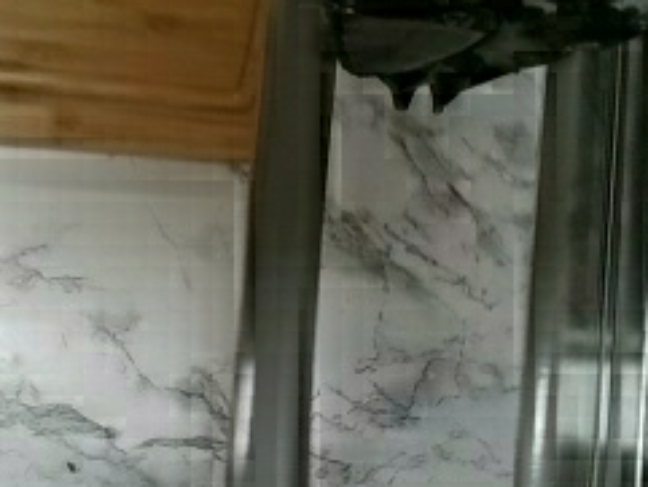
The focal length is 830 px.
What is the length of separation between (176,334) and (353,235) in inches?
3.10

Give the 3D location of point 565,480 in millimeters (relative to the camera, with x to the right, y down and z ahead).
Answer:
(91, 89, 320)

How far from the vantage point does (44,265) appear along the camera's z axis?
0.289 metres

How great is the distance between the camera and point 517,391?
0.339 meters

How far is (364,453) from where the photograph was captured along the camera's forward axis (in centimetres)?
32.0

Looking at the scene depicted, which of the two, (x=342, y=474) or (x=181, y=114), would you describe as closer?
(x=181, y=114)

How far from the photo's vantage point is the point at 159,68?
0.283 meters

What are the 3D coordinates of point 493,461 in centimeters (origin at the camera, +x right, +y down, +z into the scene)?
(6.7, 8.6, 33.4)

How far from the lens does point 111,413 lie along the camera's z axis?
293 millimetres

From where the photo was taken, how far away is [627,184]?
1.037ft

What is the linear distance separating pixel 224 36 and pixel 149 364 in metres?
0.120

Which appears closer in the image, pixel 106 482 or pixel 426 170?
pixel 106 482

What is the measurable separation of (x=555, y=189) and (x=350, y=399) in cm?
11.6

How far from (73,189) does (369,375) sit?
0.432ft

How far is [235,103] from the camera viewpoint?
11.50 inches

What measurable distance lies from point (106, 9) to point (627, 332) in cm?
22.0

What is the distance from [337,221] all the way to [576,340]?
10.2cm

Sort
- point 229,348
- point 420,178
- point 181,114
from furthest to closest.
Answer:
point 420,178 > point 229,348 > point 181,114

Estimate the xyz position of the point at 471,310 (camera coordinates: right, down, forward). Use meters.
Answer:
(0.059, 0.027, 0.336)

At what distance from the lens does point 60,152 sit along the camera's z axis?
0.292 metres

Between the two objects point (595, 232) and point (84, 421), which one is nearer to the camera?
point (84, 421)

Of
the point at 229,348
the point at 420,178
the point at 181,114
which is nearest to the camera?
the point at 181,114

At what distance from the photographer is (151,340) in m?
0.299
